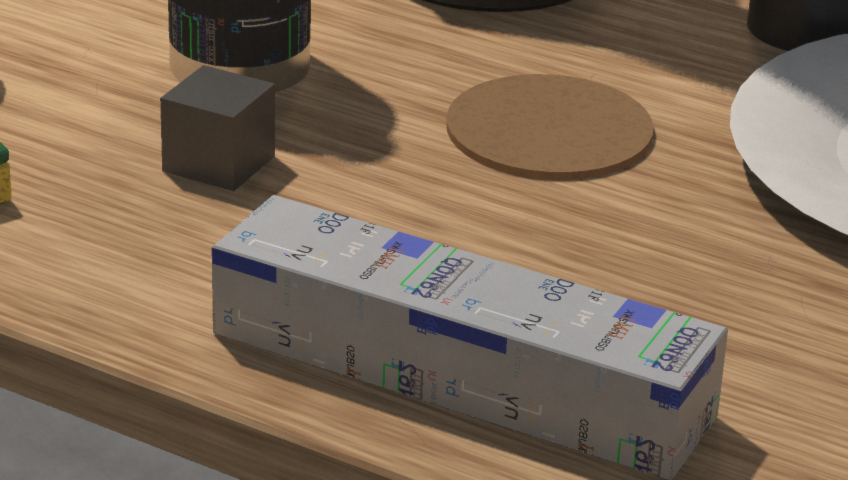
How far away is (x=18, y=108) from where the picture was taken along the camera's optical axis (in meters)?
1.079

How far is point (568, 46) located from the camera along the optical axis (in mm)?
1152

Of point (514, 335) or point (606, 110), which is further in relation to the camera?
point (606, 110)

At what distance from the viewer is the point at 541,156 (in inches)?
41.26

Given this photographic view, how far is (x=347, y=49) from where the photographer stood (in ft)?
3.745

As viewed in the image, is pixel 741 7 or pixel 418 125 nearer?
pixel 418 125

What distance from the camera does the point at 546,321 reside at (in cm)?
86.5

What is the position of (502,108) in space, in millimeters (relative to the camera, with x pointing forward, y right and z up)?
(1086, 36, 60)

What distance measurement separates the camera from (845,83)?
3.630 ft

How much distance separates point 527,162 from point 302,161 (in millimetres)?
99

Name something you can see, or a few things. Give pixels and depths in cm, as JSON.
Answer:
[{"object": "box", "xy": [471, 334], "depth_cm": 86.4}]

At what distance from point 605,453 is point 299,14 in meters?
0.320

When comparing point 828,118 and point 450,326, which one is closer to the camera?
point 450,326

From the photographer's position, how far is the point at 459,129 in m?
1.067

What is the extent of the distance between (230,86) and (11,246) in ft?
0.398

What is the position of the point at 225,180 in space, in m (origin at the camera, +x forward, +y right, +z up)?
(1.020, -0.085, 0.026)

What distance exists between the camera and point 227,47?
1.083 meters

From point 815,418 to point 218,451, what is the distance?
225 millimetres
